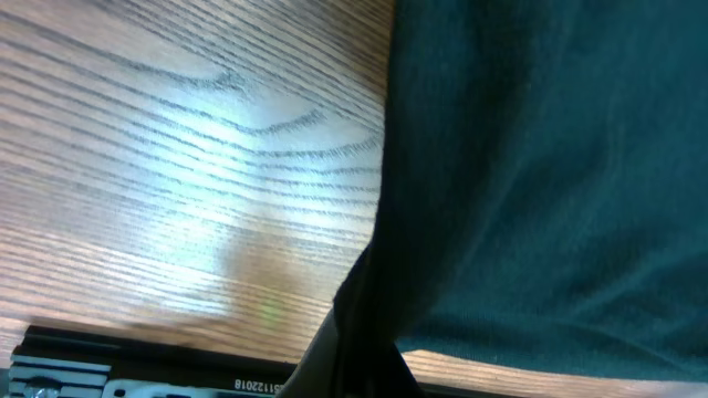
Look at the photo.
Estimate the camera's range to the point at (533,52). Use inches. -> 5.7 inches
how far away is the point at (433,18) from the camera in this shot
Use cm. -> 13.9 centimetres
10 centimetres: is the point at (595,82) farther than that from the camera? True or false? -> True
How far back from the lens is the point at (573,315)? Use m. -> 0.255 metres
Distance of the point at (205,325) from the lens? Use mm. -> 242 millimetres
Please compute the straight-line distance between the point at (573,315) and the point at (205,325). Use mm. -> 259 millimetres
